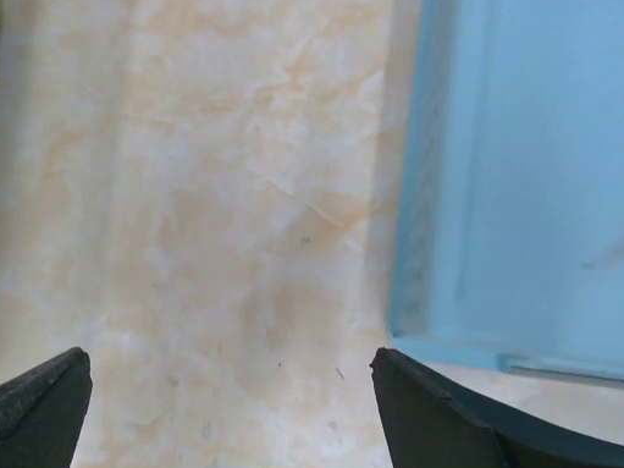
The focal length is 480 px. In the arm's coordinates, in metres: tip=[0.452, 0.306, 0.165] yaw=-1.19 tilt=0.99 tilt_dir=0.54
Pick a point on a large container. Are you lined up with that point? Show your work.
Large container: pixel (517, 274)
Spot straight below the gripper: (293, 350)
Offset right in the image ≈ 0.100 m
Offset up in the image ≈ 0.032 m
Image right, in the arm's axes = (cos(yaw), sin(yaw)) = (cos(-1.19), sin(-1.19)) = (0.372, -0.928)
Image up, in the arm's axes = (-sin(yaw), cos(yaw)) = (0.928, 0.372)
Move = offset right × image right + offset up × image up = 0.100 × (0.372, -0.928) + 0.032 × (0.928, 0.372) = (0.067, -0.081) m
Goal = tip + move = (0.452, 0.306) + (0.067, -0.081) = (0.519, 0.225) m
Distance to move = √(0.067² + (-0.081)²) = 0.105 m
Lined up (within 0.02 m)? 0.105 ≥ 0.02, so no
